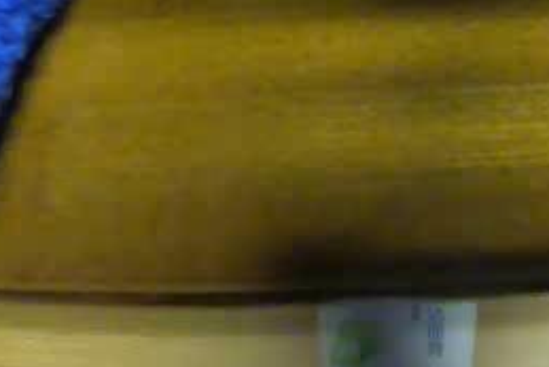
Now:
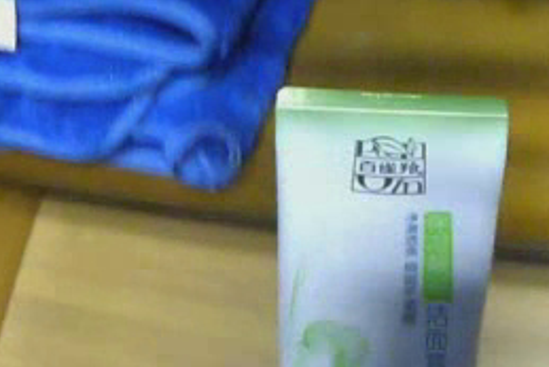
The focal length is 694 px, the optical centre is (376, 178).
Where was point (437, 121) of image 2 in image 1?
moved
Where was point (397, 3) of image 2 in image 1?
out of view
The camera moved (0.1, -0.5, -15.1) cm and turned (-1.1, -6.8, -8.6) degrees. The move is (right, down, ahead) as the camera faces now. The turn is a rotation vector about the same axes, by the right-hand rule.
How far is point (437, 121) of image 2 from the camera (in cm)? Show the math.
Same point in image 1: it moved, so can't triangulate
Depth ≈ 10.9 cm
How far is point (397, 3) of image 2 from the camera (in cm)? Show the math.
Same point in image 1: out of view, so can't triangulate
Depth ≈ 29.1 cm
